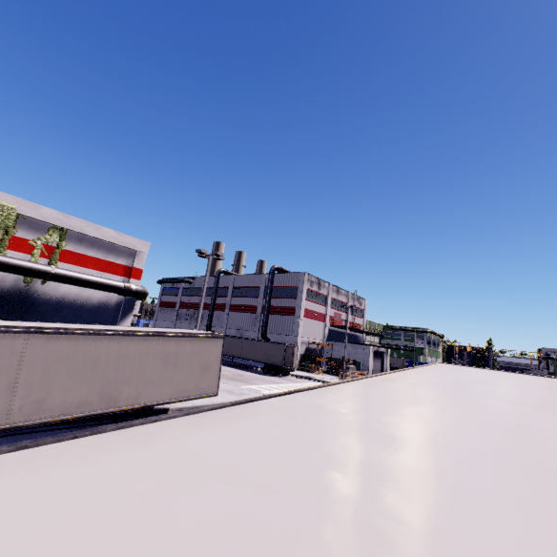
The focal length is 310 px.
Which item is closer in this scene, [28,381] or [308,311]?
[28,381]

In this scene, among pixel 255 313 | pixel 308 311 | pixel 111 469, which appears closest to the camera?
pixel 111 469

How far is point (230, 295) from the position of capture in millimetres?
57449

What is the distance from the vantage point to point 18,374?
883 centimetres

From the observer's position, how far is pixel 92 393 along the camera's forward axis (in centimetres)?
1031

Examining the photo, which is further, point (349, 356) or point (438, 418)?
point (349, 356)

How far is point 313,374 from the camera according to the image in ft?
142

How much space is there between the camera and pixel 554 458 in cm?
212

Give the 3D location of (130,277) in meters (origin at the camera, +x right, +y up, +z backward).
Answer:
(-12.43, 0.07, -25.61)

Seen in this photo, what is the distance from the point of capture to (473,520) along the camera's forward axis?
1309 mm

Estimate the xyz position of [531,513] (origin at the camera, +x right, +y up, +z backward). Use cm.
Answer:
(113, -105, -140)

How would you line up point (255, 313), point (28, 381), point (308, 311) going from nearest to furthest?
point (28, 381)
point (308, 311)
point (255, 313)

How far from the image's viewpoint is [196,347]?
13.6 meters

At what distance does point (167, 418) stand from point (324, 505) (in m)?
1.31

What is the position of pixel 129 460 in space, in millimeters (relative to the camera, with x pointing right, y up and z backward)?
(-747, -912, -1558)

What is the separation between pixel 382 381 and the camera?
4.80 metres

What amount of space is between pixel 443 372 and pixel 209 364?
1021 cm

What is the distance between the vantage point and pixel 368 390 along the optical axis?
12.9ft

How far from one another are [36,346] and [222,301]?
49.7m

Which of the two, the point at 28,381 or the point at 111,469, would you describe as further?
the point at 28,381

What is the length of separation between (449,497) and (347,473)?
473 millimetres

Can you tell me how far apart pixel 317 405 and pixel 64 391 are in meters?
10.1

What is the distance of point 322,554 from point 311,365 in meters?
45.2
